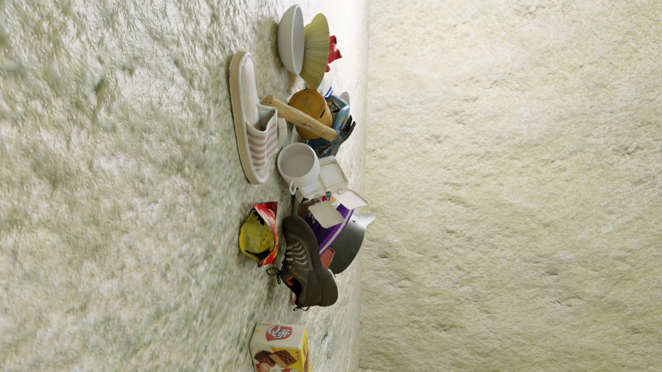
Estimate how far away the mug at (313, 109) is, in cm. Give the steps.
Edge pixels: (310, 89), (310, 139)
Actual span across the line of sight ≈ 12.5 cm
Apparent span = 139 − 89 = 50 px
Focal length ≈ 470 px
Distance = focal length × actual span / apparent span = 470 × 12.5 / 50 = 117.5 cm
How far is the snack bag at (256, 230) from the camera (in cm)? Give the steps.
Edge pixels: (258, 203), (259, 267)
Actual span across the line of sight ≈ 13.0 cm
Apparent span = √((259 − 258)² + (267 − 203)²) = 64 px
Distance = focal length × actual span / apparent span = 470 × 13.0 / 64 = 95.5 cm
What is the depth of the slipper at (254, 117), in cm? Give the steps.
Edge pixels: (242, 50), (260, 184)
Actual span across the line of sight ≈ 24.4 cm
Apparent span = √((260 − 242)² + (184 − 50)²) = 135 px
Distance = focal length × actual span / apparent span = 470 × 24.4 / 135 = 84.9 cm
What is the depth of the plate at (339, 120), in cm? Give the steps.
Edge pixels: (336, 95), (334, 156)
Actual span across the line of sight ≈ 17.6 cm
Apparent span = √((336 − 334)² + (156 − 95)²) = 61 px
Distance = focal length × actual span / apparent span = 470 × 17.6 / 61 = 135.6 cm
